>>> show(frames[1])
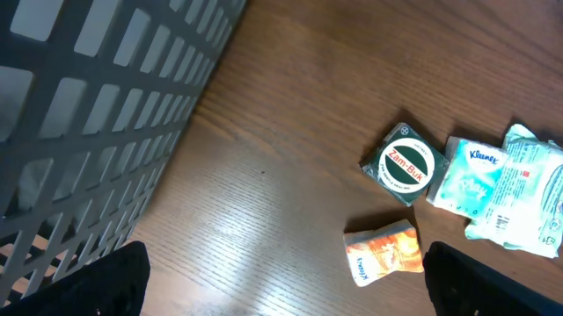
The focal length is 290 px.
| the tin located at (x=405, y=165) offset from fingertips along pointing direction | 18.4 centimetres |
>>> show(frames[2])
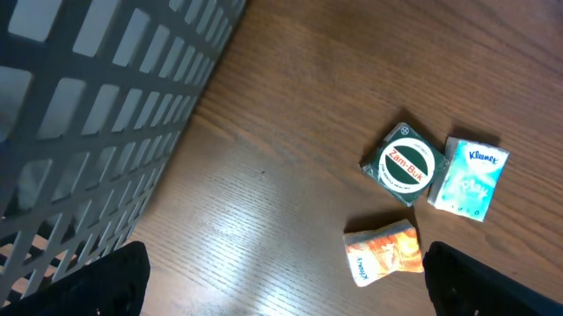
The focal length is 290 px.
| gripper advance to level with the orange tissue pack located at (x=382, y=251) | 14.7 centimetres |
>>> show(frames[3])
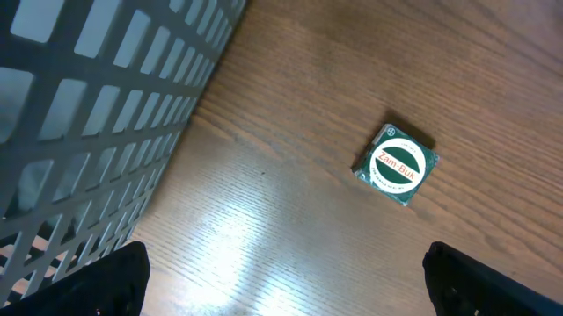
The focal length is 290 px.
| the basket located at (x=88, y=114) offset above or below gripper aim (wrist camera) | up by 3.4 centimetres |
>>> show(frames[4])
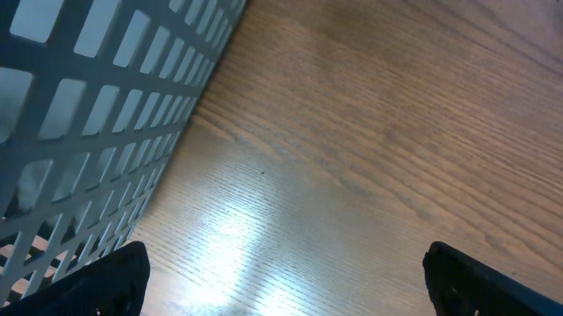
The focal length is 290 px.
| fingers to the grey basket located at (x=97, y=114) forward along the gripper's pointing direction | 5.8 centimetres |
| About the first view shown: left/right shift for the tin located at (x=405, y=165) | right by 12.2 centimetres |
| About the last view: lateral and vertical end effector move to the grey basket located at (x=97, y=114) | left by 8.7 centimetres / up by 3.2 centimetres |
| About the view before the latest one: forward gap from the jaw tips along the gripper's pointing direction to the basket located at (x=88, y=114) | 5.2 centimetres |
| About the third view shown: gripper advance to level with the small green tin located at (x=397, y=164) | 18.6 centimetres |
